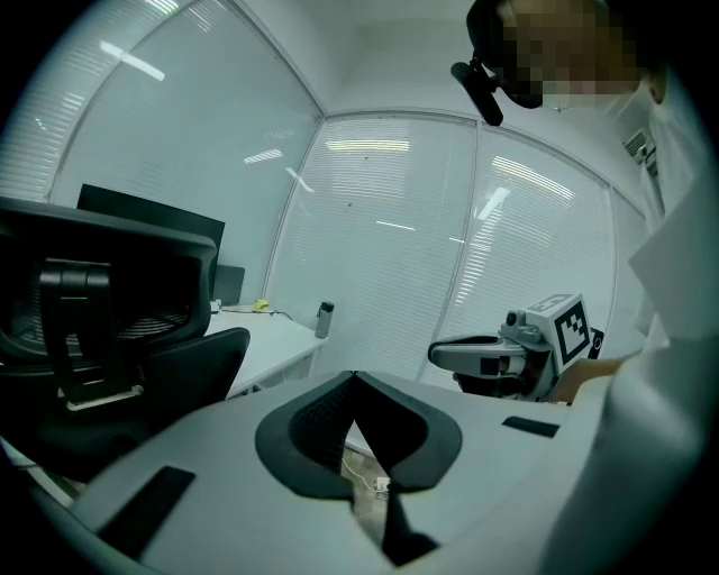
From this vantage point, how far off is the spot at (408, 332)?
88.9 cm

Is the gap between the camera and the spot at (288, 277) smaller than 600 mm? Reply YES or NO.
NO

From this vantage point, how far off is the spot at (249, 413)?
5.3 cm

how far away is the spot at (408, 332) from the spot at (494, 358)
77.7 cm

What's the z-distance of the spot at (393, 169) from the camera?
91.0 cm

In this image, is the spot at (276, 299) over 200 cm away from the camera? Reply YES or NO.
NO

